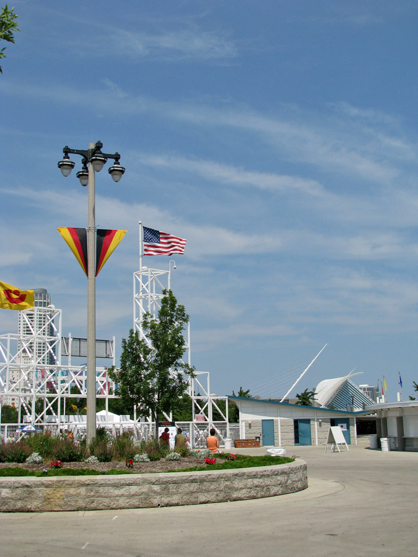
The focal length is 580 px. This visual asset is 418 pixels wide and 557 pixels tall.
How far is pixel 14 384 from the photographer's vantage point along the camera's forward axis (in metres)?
42.2

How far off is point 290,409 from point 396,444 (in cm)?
965

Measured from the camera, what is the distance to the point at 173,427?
27500 mm

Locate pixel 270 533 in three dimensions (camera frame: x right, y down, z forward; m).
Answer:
(0.92, 3.79, 8.65)

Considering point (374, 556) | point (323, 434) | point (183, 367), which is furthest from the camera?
point (323, 434)

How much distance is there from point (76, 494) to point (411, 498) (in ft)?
22.7

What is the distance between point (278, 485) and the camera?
501 inches

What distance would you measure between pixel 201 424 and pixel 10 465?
2890 centimetres

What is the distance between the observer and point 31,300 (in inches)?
1372

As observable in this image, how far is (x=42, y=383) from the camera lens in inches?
1592

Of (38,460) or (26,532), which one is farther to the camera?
(38,460)

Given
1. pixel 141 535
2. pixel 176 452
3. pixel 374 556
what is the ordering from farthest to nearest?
pixel 176 452, pixel 141 535, pixel 374 556

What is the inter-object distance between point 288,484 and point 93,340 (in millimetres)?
5583

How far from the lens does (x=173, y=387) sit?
891 inches

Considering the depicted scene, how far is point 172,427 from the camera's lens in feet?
89.3

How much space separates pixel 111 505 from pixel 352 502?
4.78 metres

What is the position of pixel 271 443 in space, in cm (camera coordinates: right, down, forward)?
(430, 1138, 4009)

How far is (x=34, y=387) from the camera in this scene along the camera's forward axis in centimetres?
3891

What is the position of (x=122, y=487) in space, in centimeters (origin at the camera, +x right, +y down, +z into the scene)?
(-163, 394, 1095)

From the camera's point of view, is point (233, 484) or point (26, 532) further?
point (233, 484)

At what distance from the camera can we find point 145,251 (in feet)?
115

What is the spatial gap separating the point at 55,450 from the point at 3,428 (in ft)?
117

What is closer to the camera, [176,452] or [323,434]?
[176,452]
